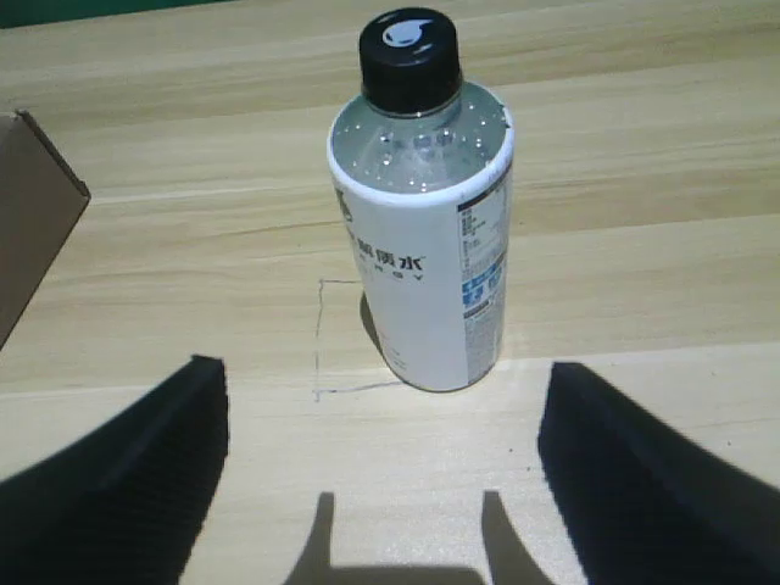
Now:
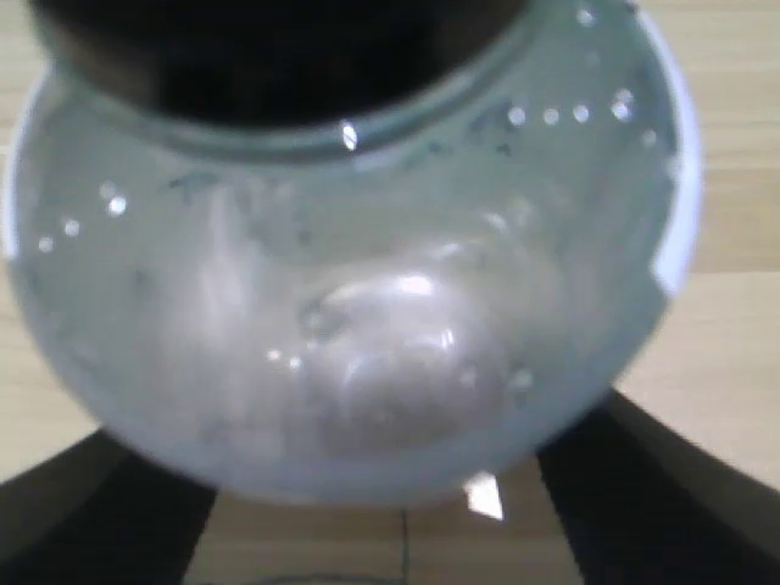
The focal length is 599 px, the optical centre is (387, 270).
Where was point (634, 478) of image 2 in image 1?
on the gripper
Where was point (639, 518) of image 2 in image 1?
on the gripper
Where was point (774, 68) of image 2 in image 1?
[646, 126]
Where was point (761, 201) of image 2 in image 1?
[639, 193]
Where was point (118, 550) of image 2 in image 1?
on the gripper
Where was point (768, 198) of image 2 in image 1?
[643, 190]
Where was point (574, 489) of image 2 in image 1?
on the gripper
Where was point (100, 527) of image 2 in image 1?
on the gripper
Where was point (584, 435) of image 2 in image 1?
on the gripper
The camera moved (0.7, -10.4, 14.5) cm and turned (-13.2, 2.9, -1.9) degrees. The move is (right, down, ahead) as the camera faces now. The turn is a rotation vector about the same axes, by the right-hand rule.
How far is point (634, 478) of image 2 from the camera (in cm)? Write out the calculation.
In image 1: it moves with the camera, so can't triangulate
Depth by eye ≈ 8.5 cm
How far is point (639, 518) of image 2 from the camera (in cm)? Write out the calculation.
In image 1: it moves with the camera, so can't triangulate
Depth by eye ≈ 8.3 cm
